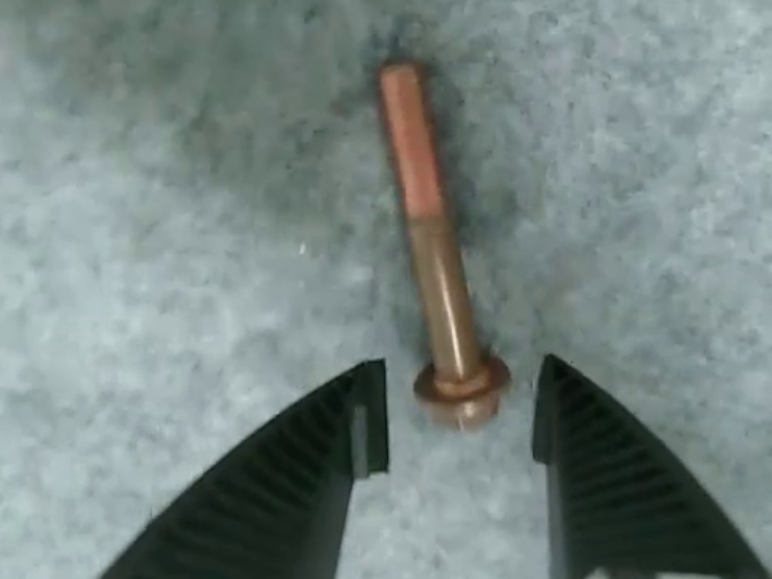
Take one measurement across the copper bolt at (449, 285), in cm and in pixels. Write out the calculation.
Physical span ≈ 7.1 cm
Endpoints: (422, 74), (468, 424)
Span in pixels = √((468 − 422)² + (424 − 74)²) = 353 px
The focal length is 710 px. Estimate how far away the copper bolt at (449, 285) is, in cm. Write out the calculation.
Depth = focal length × physical span / span in pixels = 710 × 7.1 / 353 = 14.3 cm
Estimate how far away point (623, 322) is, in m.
0.159
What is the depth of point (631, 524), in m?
0.088
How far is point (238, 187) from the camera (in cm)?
14.2
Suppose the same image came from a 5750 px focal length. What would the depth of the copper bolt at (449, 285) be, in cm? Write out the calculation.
Depth = focal length × physical span / span in pixels = 5750 × 7.1 / 353 = 115.7 cm
